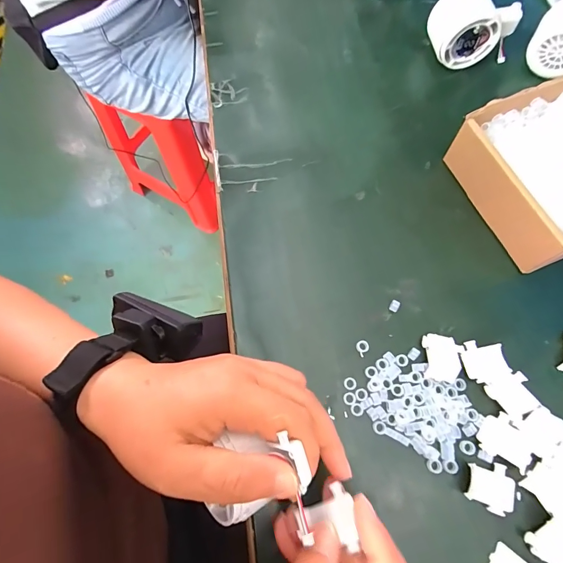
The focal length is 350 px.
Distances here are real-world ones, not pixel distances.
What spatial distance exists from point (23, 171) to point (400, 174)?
143.9 centimetres

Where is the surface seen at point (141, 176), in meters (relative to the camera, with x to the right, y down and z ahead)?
(-0.416, -0.315, 1.031)

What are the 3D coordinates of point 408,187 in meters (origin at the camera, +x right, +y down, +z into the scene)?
(0.118, -0.088, 0.323)

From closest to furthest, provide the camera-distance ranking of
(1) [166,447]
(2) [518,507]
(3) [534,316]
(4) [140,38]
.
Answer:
1. (1) [166,447]
2. (2) [518,507]
3. (3) [534,316]
4. (4) [140,38]

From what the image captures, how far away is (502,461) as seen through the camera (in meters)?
0.246

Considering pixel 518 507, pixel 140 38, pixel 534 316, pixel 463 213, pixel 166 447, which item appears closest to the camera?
pixel 166 447

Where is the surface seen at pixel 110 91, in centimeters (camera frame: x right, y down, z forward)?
(-32.9, -36.7, 65.4)

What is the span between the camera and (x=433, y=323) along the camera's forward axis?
0.284 meters

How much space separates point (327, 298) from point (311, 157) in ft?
0.457

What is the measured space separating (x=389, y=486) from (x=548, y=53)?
423 mm

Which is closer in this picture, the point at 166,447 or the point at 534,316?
the point at 166,447

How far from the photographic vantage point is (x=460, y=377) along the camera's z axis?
0.266m

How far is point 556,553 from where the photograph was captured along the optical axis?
0.754ft

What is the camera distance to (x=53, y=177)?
125.5 centimetres

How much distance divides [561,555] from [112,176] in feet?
4.402

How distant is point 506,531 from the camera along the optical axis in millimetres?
238

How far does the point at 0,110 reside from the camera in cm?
131.8

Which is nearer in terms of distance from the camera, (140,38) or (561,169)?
(561,169)

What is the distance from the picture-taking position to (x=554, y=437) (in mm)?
248

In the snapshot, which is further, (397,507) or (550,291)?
(550,291)

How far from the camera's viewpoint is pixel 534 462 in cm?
25.0

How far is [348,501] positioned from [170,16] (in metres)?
0.739

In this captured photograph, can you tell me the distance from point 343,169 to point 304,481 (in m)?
0.257
